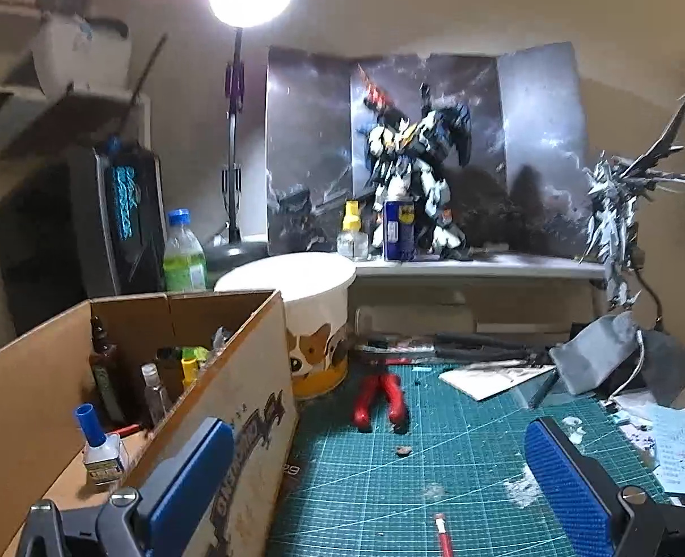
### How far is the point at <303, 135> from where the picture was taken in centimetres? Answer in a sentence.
The z-distance from the camera to the point at <303, 135> is 55.8 centimeters.

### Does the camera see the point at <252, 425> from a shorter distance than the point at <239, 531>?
no

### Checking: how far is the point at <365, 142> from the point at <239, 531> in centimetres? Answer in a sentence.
As the crow flies, the point at <365, 142> to the point at <239, 531> is 55.7 centimeters.

